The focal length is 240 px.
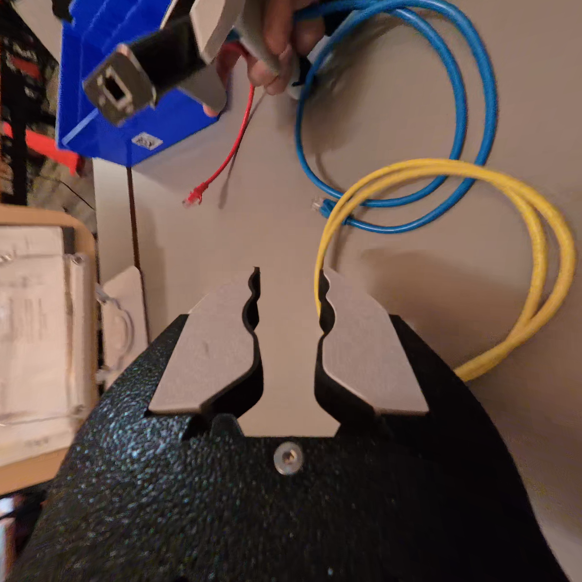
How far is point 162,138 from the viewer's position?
371 millimetres

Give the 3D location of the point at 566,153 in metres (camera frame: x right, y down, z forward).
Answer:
(0.170, -0.084, 0.150)

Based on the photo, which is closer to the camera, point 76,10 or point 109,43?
point 76,10

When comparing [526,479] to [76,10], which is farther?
[76,10]

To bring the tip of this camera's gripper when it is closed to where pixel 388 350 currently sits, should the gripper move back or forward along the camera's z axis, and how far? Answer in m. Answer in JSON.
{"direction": "back", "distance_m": 0.065}

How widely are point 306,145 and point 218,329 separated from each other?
0.792ft

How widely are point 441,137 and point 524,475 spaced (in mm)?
240

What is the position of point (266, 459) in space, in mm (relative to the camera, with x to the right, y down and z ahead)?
(-5, 34, 49)

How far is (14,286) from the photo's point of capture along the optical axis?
0.988 feet

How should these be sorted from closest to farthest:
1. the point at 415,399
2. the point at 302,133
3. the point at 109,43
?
the point at 415,399
the point at 302,133
the point at 109,43

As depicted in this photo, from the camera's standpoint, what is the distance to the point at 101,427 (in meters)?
0.06

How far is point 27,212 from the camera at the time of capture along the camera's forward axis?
0.32 metres

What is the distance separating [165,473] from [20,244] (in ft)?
1.40

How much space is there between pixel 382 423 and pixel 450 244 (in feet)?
0.55

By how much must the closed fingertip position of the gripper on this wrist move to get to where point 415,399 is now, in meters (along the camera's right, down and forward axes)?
(0.033, 0.039, -0.079)

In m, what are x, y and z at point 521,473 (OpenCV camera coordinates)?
(0.148, 0.117, 0.157)

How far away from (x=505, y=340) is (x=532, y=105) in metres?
0.15

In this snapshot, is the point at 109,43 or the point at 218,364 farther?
the point at 109,43

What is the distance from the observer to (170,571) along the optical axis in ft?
0.12

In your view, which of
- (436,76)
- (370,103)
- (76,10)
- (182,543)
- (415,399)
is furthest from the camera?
(76,10)

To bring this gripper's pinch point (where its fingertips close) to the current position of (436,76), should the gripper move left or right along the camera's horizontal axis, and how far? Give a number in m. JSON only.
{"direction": "right", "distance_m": 0.114}

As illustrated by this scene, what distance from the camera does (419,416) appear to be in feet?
0.20

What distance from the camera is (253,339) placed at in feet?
0.27

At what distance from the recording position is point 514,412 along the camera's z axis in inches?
6.27

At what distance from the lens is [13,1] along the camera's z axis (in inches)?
77.71

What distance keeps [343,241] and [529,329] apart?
5.67 inches

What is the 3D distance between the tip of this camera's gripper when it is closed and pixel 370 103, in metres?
0.19
